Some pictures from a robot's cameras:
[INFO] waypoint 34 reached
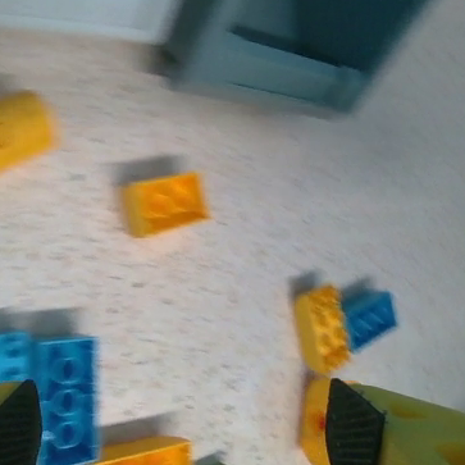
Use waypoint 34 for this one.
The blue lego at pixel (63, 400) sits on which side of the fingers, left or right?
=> Left
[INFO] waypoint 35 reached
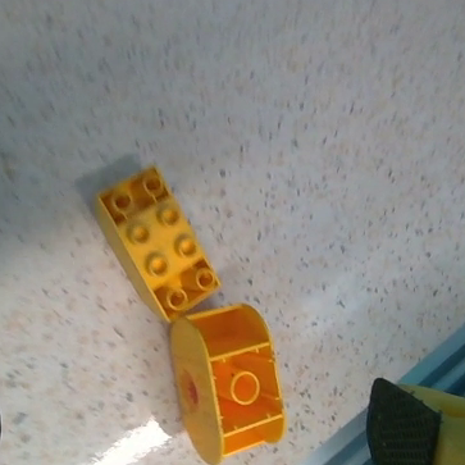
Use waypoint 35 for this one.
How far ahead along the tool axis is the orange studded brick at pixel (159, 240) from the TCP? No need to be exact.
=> ~0.12 meters
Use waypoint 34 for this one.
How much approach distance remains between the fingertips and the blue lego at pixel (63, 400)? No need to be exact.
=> ~0.12 meters
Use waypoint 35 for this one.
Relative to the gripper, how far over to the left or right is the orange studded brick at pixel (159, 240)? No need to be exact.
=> Left 0.01 meters
